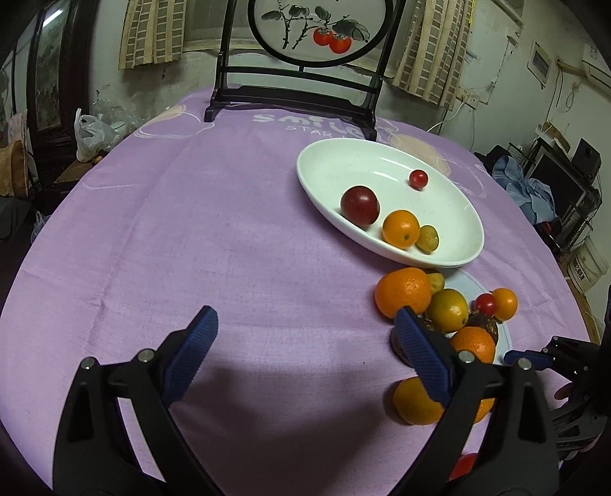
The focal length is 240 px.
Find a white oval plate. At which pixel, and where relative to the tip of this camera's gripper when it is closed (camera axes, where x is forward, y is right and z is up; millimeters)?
(324,164), offset (171, 25, 139)

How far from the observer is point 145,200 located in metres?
0.20

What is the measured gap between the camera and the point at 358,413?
4.68 inches

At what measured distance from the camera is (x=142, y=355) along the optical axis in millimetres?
63

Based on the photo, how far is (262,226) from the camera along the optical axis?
0.706 ft

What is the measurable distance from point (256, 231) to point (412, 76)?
972mm

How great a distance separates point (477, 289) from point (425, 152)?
37.3 cm

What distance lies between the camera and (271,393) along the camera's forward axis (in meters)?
0.12

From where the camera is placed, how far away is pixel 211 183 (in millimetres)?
242

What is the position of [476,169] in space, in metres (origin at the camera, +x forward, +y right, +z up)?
(0.498, 0.470, 0.202)

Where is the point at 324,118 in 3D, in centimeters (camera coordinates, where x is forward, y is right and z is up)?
(47.4, 4.1, 27.8)

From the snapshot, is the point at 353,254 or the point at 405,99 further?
the point at 405,99

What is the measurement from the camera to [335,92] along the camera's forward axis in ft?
3.10

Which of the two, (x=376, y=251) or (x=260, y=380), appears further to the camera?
(x=376, y=251)

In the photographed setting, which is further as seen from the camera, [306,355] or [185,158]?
[185,158]

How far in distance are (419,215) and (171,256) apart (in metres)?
0.28

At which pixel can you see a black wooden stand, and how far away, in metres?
(293, 99), 0.446 metres

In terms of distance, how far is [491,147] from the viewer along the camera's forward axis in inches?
42.21

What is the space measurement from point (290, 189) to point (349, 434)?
9.52 inches
